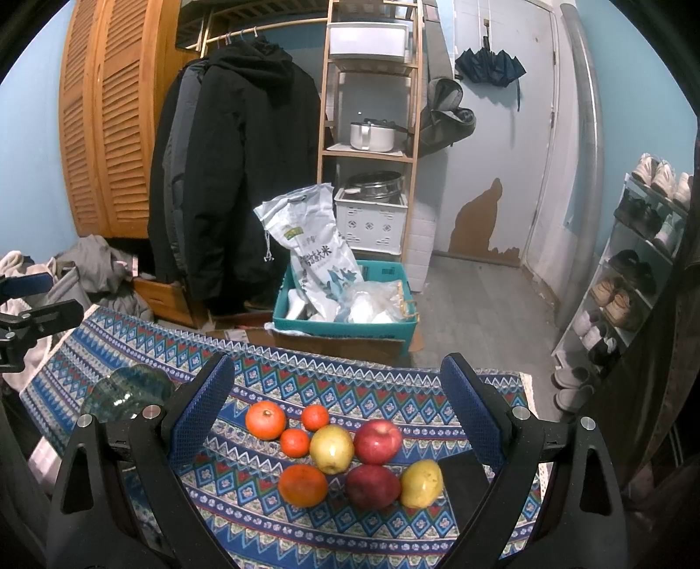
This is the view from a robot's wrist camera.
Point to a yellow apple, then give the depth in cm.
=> (331, 448), 32 centimeters
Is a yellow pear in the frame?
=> Yes
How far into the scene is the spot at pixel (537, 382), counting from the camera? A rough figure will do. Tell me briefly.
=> Depth: 85 centimeters.
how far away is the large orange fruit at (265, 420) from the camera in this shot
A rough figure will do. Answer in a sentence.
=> It's about 36 centimeters away.
